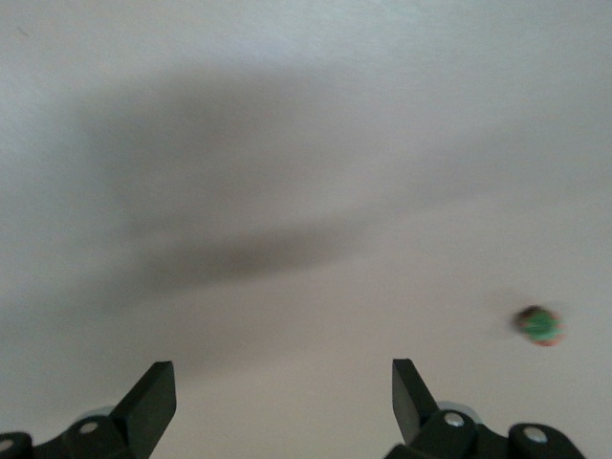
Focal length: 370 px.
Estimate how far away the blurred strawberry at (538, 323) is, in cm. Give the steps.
Real span ≈ 3.4 cm
Edges: (528, 340), (549, 309)
Span in pixels = √((549 - 528)² + (340 - 309)²) = 37 px
Depth = focal length × real span / span in pixels = 370 × 3.4 / 37 = 34.0 cm
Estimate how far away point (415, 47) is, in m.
0.24
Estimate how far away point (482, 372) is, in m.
0.37
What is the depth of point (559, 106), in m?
0.26
